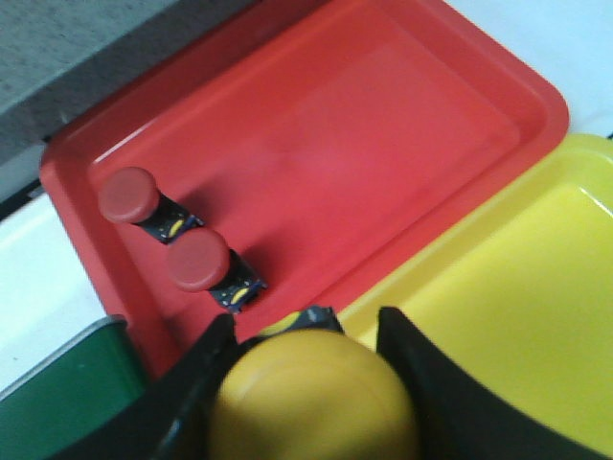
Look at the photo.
<question>Would you mind estimating how wide the red button seen at (128, 196) is?
(a) 5.7 centimeters
(b) 3.7 centimeters</question>
<answer>b</answer>
<question>What is the depth value of the red button seen at (128, 196)?
(a) 14.3 centimeters
(b) 3.3 centimeters
(c) 29.7 centimeters
(d) 6.9 centimeters</question>
<answer>c</answer>
